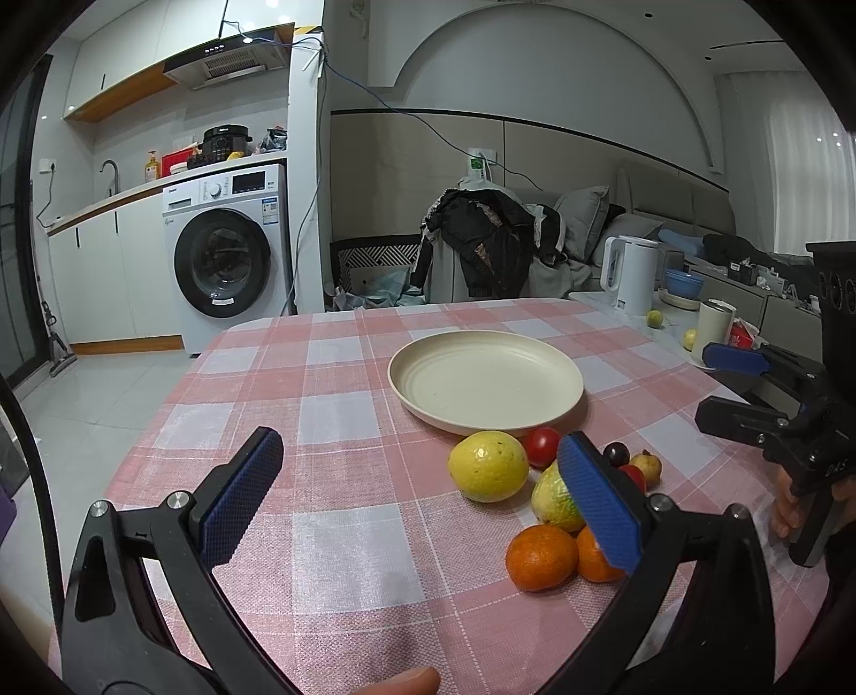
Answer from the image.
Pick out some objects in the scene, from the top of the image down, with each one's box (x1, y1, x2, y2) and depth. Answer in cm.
- black rice cooker: [202, 125, 253, 163], 122.0 cm
- white washing machine: [163, 164, 294, 354], 130.8 cm
- black jacket: [423, 189, 534, 299], 108.9 cm
- white electric kettle: [600, 236, 660, 316], 78.6 cm
- blue plastic bowl: [664, 269, 704, 300], 86.2 cm
- beige round plate: [659, 288, 700, 311], 95.3 cm
- yellow-green fruit: [646, 310, 663, 329], 69.9 cm
- beige round plate: [387, 330, 584, 436], 33.7 cm
- red tomato: [523, 427, 561, 470], 21.4 cm
- yellow-green fruit: [447, 431, 529, 503], 18.1 cm
- dark purple grape: [603, 442, 630, 468], 20.2 cm
- small brown fruit: [630, 450, 662, 489], 18.0 cm
- yellow-green fruit: [531, 462, 585, 532], 15.8 cm

